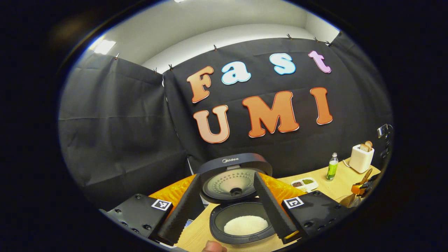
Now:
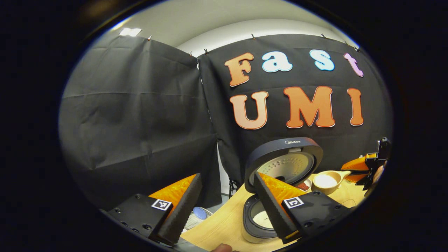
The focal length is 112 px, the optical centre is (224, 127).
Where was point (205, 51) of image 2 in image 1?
[170, 66]
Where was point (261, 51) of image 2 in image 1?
[221, 63]
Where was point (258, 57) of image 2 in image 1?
[217, 70]
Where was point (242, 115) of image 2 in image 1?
[206, 130]
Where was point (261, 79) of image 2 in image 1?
[221, 93]
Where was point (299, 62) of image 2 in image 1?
[258, 69]
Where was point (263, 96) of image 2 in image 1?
[223, 110]
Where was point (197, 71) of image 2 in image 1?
[162, 89]
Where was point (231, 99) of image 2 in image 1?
[194, 115]
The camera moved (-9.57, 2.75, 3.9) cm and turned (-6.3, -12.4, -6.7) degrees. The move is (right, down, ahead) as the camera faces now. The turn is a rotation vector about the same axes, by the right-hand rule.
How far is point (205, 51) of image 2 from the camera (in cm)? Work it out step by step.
In image 1: (170, 66)
Lens distortion: too large to triangulate
Estimated depth ~ 103.6 cm
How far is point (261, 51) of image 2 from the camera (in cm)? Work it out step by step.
In image 1: (221, 63)
Lens distortion: too large to triangulate
Estimated depth ~ 69.7 cm
